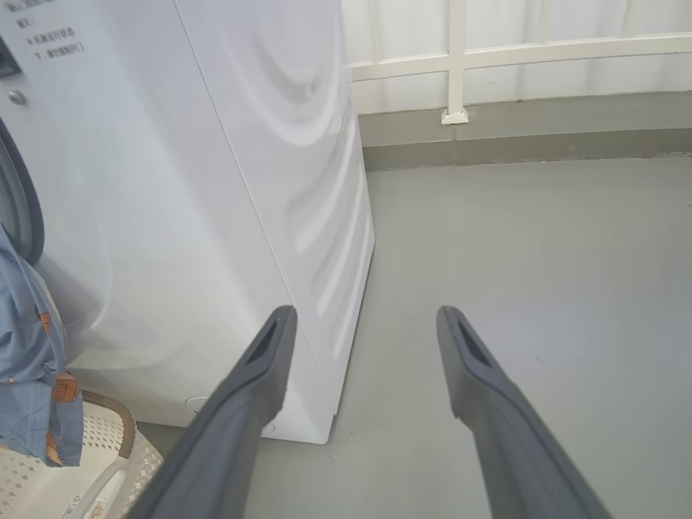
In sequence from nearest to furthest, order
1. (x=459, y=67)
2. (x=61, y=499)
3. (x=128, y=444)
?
(x=128, y=444)
(x=61, y=499)
(x=459, y=67)

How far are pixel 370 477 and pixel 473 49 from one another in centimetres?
91.8

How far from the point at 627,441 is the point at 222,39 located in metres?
0.54

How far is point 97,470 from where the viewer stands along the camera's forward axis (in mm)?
465

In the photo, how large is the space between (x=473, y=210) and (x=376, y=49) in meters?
0.47

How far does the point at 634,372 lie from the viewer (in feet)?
1.41

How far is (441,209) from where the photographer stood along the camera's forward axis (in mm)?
779

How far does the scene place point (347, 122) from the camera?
0.49 meters

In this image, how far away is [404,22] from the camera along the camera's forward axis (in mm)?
812

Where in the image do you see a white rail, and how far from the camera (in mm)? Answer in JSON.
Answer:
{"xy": [456, 58], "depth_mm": 813}

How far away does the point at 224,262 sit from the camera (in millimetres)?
227

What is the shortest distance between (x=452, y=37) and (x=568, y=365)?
73.2 centimetres

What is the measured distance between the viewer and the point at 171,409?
425 millimetres

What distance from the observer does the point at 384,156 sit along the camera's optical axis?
915 mm

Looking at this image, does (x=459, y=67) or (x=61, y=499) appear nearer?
(x=61, y=499)

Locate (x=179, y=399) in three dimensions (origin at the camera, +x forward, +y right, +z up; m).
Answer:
(0.397, -0.189, -0.159)

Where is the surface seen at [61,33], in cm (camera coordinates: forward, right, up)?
(14.8, -12.5, 9.9)

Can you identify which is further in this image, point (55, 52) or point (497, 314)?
point (497, 314)
